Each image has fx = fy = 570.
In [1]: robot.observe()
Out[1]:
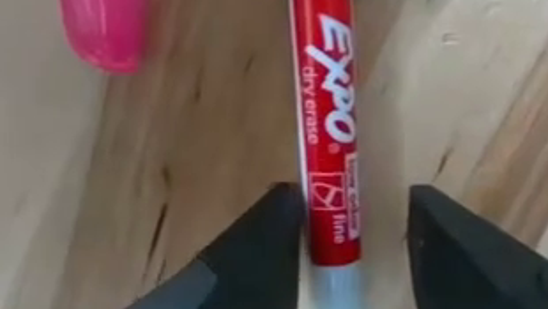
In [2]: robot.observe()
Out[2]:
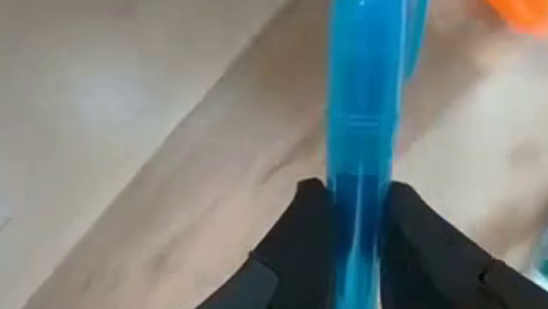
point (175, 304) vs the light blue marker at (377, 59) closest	The light blue marker at (377, 59)
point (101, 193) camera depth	12.8 cm
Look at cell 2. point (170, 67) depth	11.3 cm
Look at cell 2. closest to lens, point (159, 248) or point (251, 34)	Point (251, 34)
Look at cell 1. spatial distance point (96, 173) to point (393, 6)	5.0 cm
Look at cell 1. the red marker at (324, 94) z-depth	7.6 cm
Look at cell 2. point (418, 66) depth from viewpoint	11.4 cm
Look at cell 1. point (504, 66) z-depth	7.9 cm
